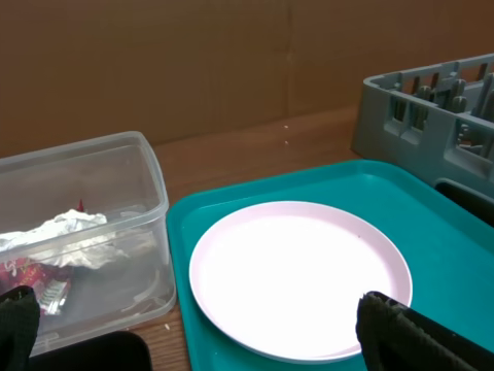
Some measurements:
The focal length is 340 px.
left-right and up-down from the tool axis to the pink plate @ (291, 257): Right 8.8 cm and down 12.8 cm.
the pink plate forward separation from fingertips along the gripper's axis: 18.5 cm.
